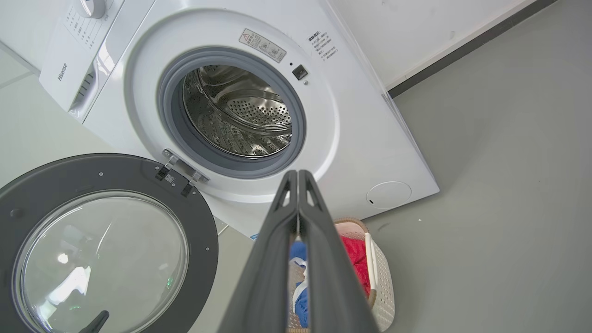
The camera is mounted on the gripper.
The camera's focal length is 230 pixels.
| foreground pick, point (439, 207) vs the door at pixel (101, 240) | door at pixel (101, 240) |
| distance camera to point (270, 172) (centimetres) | 61.7 |
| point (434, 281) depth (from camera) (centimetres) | 49.0 |
